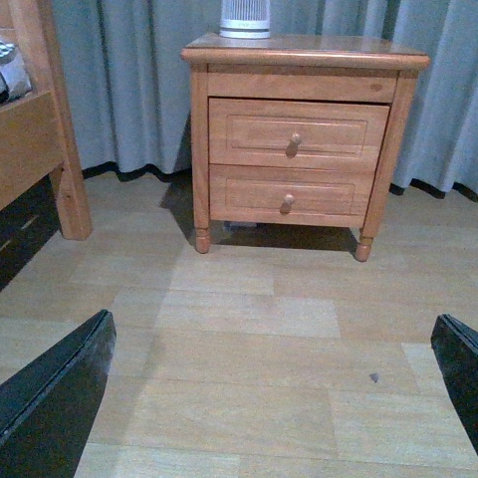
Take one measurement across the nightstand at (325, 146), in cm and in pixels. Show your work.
Real size ≈ 43.2 cm
Edges: (192, 139), (397, 151)
Size in pixels = √((397 - 192)² + (151 - 139)²) = 205 px
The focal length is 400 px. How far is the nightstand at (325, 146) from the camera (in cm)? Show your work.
Depth = focal length · real size / size in pixels = 400 · 43.2 / 205 = 84.3 cm
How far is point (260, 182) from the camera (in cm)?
88.8
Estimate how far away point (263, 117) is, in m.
0.826
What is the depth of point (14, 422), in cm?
6.4
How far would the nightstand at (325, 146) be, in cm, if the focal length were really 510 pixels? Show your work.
Depth = focal length · real size / size in pixels = 510 · 43.2 / 205 = 107.5 cm
